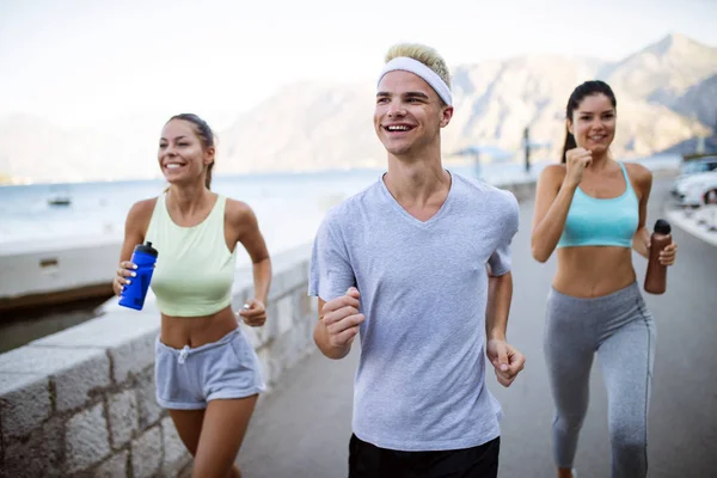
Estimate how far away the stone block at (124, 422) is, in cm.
301.4
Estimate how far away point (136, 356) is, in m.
3.10
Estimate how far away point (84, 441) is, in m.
2.71
